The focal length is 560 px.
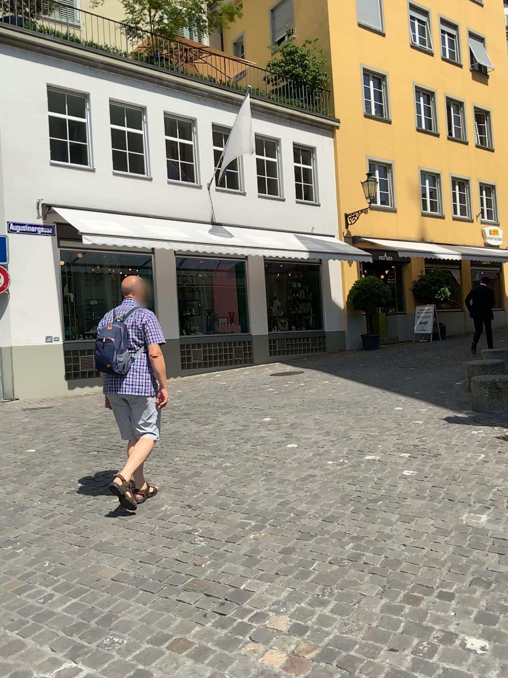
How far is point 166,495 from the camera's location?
420 centimetres

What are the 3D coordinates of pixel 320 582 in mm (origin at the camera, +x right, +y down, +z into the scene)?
(318, 1200, 2760)

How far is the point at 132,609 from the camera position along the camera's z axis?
261 centimetres

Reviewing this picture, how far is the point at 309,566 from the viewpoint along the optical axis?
293cm

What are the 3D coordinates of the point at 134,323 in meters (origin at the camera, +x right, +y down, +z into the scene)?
(-0.84, -0.10, 3.96)

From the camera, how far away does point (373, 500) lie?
3.81 m

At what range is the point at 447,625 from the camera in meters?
2.36

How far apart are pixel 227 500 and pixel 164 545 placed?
0.75 metres

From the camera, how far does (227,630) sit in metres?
2.41

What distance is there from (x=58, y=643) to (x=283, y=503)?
1.79 metres

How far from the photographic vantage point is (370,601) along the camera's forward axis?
2.57 meters

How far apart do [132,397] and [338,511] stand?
163 centimetres

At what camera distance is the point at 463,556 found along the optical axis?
9.77 feet

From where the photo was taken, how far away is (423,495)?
3.88m

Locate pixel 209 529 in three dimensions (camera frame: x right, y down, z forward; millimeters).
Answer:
(-286, 1197, 3508)
